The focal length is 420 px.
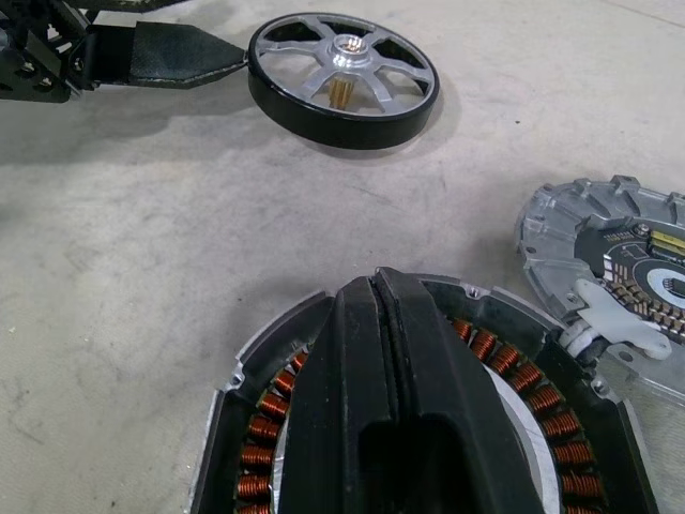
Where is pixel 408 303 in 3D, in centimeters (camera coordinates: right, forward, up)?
(1.3, 7.6, -0.8)

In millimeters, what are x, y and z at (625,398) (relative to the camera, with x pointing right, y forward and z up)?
(63, 91, -31)

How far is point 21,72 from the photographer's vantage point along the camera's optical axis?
0.16 metres

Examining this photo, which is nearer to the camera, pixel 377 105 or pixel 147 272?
pixel 147 272

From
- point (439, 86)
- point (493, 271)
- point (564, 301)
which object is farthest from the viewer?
point (439, 86)

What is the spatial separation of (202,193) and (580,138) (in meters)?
0.16

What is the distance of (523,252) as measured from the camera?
0.12 meters

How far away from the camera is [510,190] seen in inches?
6.44

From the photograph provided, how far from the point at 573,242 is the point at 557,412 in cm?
5.2

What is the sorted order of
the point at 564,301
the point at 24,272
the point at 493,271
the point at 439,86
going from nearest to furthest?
the point at 564,301 → the point at 493,271 → the point at 24,272 → the point at 439,86

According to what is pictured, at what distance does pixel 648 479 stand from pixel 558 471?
0.02 meters

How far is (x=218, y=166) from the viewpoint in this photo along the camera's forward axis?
0.638 feet

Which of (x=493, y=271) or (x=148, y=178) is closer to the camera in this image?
(x=493, y=271)

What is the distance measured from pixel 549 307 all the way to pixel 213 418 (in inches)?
3.44

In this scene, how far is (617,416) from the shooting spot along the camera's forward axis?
3.61 inches

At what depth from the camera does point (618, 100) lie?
0.610 ft

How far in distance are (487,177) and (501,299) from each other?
2.96 inches

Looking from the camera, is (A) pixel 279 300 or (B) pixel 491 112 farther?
(B) pixel 491 112

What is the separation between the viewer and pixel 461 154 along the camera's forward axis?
17.8 cm

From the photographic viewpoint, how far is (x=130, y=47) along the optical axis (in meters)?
0.19

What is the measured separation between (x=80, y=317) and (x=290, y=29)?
163 mm

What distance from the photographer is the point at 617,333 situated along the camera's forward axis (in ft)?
0.33

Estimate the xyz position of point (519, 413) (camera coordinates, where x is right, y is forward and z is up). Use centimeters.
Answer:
(4.2, 9.7, -3.6)
